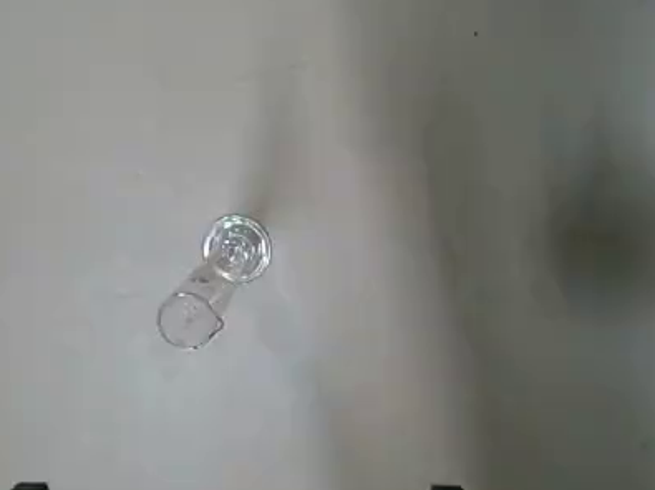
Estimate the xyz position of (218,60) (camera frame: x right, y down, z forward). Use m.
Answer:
(-0.091, -0.152, 0.534)

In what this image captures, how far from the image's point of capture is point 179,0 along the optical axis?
526 mm

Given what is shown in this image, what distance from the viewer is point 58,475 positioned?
0.581 m

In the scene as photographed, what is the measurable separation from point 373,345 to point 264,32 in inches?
11.11

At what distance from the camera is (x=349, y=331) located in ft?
1.879

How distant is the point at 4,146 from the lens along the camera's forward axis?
53.6 centimetres

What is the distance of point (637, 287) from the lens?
577 millimetres

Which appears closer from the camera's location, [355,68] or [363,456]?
[355,68]

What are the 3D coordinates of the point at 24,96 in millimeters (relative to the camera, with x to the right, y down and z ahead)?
(-256, -125, 531)

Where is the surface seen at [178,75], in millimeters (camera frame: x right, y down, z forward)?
(-124, -140, 535)

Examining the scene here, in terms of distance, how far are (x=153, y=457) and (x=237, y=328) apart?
151 mm

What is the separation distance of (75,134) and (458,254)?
1.125 ft

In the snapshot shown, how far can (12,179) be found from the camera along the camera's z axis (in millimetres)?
540

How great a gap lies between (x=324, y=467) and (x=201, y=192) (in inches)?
10.91

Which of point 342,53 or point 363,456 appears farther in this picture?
point 363,456

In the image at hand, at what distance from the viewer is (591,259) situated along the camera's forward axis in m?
0.572

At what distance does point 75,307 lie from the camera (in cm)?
55.9

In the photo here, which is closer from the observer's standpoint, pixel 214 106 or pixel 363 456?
pixel 214 106

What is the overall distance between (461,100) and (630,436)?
342 mm

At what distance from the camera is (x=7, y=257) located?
0.550 m

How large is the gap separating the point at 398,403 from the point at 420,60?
11.72 inches
